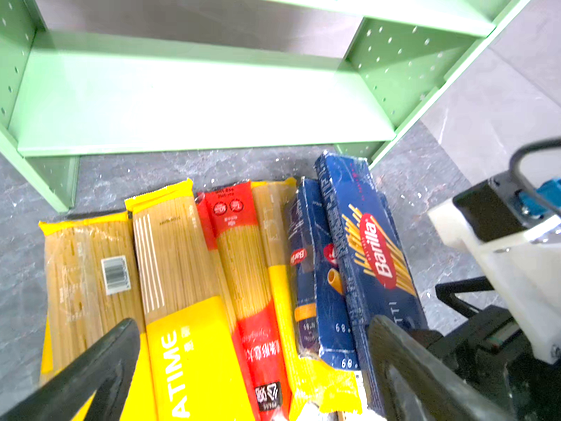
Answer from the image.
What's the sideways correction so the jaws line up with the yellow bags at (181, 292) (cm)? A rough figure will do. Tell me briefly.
About 8 centimetres to the left, I think.
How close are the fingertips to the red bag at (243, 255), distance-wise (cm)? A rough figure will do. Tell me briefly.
Distance is 22 centimetres.
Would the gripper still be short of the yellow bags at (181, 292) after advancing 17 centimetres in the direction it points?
No
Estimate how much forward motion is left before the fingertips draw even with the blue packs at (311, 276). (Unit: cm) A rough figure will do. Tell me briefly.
15 centimetres forward.
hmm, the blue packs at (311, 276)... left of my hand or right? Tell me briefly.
Confirmed: right.
